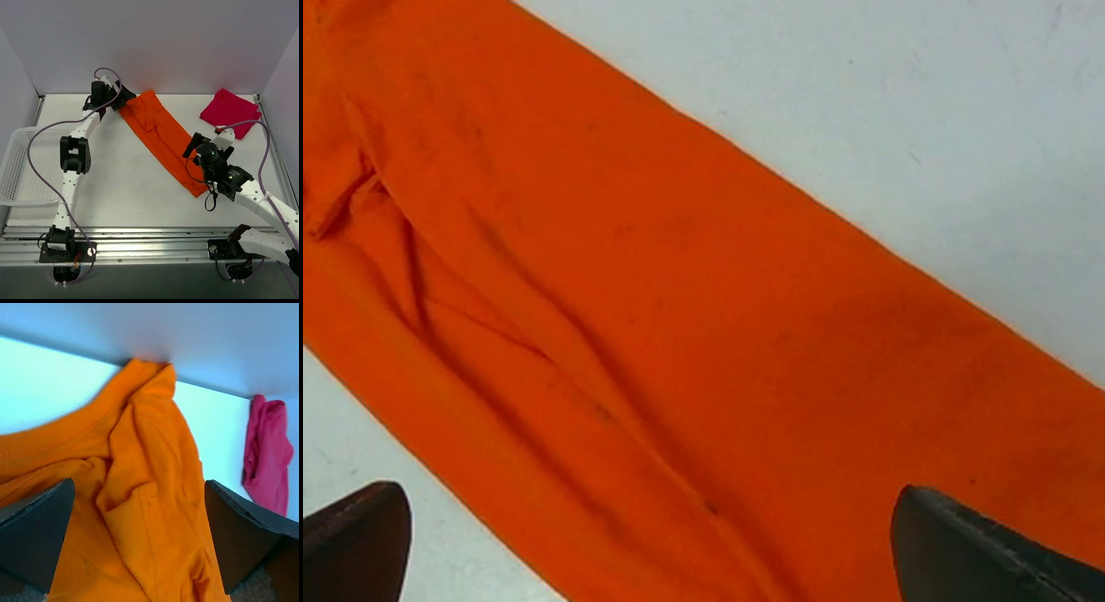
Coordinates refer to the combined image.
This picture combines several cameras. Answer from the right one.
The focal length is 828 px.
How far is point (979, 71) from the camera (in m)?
0.342
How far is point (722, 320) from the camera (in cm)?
34.7
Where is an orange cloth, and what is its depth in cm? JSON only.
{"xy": [614, 307], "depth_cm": 36.5}
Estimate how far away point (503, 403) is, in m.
0.370
